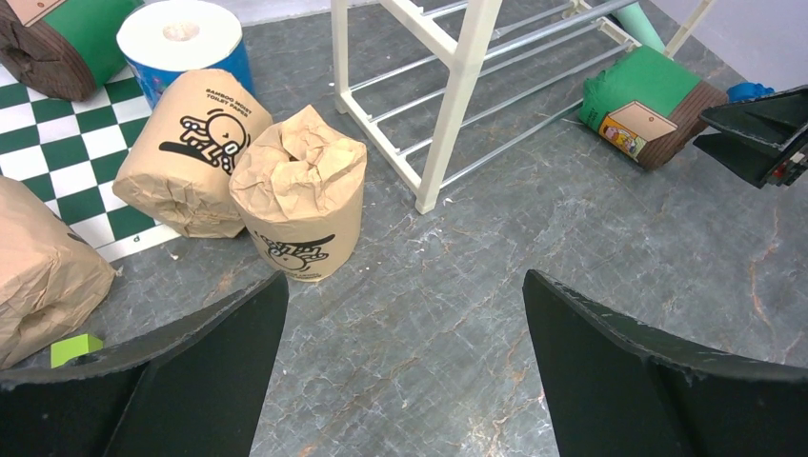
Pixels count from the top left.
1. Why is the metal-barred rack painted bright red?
It isn't red; its frame is white.
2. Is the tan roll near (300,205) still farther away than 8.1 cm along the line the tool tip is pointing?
Yes
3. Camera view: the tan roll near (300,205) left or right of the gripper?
left
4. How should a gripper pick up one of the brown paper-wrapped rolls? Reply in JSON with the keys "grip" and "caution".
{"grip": "close gently around the sides of the roll", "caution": "avoid squeezing hard, as the paper may crumple or tear"}
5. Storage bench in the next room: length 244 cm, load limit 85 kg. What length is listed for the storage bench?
The storage bench is listed as 244 cm long.
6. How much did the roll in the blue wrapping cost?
Can't tell from the photo.
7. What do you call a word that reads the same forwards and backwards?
A palindrome.
